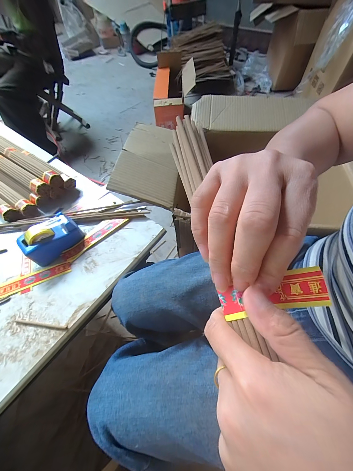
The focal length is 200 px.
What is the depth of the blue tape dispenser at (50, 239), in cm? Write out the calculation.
Opposite edges: (26, 256), (72, 220)
Actual size ≈ 11.6 cm
Apparent size = √((72 − 26)² + (256 − 220)²) = 58 px
Distance = focal length × actual size ÷ apparent size = 200 × 11.6 ÷ 58 = 40.0 cm
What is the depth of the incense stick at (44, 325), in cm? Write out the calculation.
Opposite edges: (14, 321), (67, 328)
Actual size ≈ 9.1 cm
Apparent size = √((67 − 14)² + (328 − 321)²) = 53 px
Distance = focal length × actual size ÷ apparent size = 200 × 9.1 ÷ 53 = 34.3 cm
